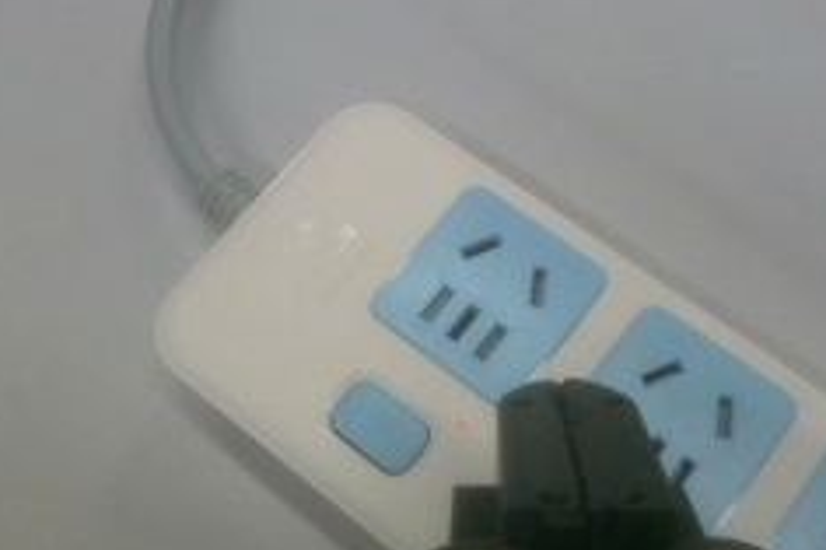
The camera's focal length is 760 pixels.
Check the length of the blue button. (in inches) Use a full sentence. The object referred to as the blue button is roughly 0.7 inches long.
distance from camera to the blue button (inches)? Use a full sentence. In this image, the depth of the blue button is roughly 5.5 inches.
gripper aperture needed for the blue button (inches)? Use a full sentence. The span of the blue button from edge to edge is 0.4 inches.
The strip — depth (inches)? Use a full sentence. The range from the camera to the strip is 5.8 inches.
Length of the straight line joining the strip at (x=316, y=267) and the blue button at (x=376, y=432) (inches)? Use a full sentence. The blue button lies at a distance from the strip of about 1.4 inches.
